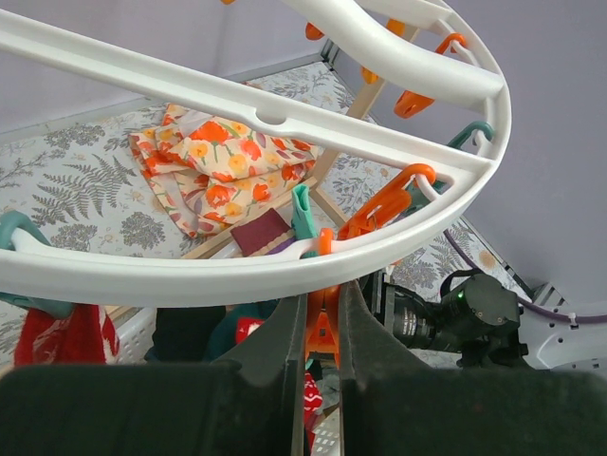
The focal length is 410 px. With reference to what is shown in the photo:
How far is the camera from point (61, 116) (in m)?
0.655

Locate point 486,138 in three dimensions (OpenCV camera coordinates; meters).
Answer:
(0.082, -0.040, 0.176)

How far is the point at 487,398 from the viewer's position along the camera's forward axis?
3.1 centimetres

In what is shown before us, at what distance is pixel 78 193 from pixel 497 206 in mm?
775

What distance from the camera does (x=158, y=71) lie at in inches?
5.73

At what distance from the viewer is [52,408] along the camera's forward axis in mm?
33

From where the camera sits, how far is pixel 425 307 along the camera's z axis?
17.57 inches

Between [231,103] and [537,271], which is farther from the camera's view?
[537,271]

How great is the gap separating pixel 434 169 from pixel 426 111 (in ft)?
2.551

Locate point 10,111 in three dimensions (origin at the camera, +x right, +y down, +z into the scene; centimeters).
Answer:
(-41.1, -16.4, 60.0)

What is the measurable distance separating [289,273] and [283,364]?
36mm

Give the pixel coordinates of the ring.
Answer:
[211, 271]

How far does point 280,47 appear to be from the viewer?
0.877 metres

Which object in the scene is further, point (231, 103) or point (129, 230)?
point (129, 230)

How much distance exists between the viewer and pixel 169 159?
652 millimetres

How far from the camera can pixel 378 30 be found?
20.0 cm

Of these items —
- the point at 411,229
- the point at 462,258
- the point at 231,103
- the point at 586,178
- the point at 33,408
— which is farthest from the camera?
the point at 462,258

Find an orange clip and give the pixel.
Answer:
[321, 334]

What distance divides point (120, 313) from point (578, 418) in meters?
0.508
